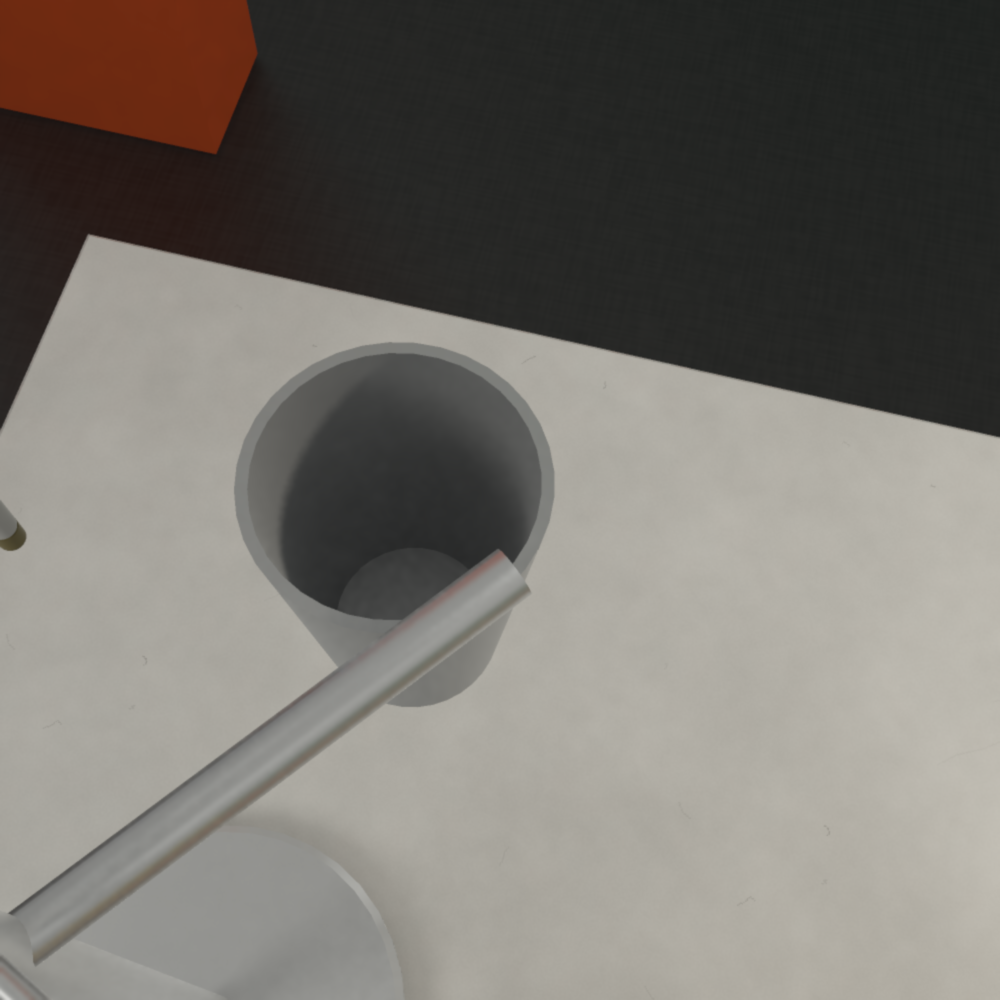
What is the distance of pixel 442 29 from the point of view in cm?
152.8

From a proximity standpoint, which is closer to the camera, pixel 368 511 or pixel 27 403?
pixel 368 511

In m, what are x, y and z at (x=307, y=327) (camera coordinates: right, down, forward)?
(-0.090, -0.080, 0.627)

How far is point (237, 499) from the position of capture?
0.30 m

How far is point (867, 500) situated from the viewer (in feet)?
1.96

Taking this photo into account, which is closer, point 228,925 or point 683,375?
point 228,925

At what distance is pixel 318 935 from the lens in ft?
1.65

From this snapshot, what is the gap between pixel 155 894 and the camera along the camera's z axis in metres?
0.51

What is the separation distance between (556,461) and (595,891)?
0.19 meters

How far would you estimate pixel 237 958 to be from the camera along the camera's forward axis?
1.642 ft

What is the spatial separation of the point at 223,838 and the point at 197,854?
11 millimetres

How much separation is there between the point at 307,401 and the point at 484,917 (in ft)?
0.90

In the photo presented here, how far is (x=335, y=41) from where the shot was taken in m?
1.52

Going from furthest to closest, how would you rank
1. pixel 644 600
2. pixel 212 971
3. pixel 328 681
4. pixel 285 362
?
pixel 285 362 → pixel 644 600 → pixel 212 971 → pixel 328 681

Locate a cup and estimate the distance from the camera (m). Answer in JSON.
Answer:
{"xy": [392, 495], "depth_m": 0.376}

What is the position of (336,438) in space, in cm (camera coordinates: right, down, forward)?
(-4.2, -1.6, 34.2)

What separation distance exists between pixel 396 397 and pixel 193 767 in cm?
26.5

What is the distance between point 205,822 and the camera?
0.27 metres
